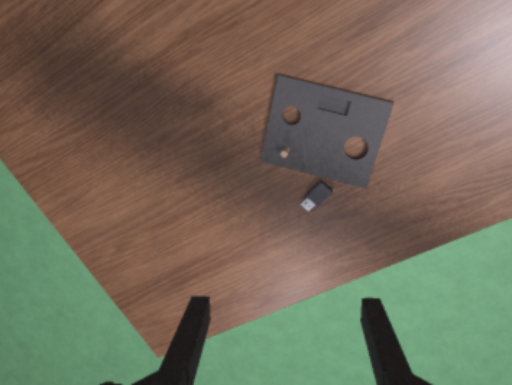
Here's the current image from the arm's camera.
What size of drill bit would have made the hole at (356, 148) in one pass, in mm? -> 24 mm
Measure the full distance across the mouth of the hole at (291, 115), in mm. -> 19 mm
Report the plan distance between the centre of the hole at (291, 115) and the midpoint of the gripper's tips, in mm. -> 32 mm
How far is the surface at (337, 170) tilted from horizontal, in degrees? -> 0 degrees
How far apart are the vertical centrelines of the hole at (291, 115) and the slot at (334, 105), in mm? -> 43 mm
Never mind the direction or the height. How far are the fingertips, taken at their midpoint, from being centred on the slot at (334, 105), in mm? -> 24 mm
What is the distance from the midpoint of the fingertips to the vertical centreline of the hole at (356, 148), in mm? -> 39 mm
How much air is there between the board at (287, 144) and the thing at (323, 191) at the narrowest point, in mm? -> 5 mm
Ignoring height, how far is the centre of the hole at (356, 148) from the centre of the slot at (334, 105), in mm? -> 49 mm
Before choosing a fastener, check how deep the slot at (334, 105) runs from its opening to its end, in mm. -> 6 mm
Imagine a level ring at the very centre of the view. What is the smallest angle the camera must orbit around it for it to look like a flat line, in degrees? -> 63 degrees
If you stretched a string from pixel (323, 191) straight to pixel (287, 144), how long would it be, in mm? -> 63 mm
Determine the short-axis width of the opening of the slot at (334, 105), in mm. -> 15 mm
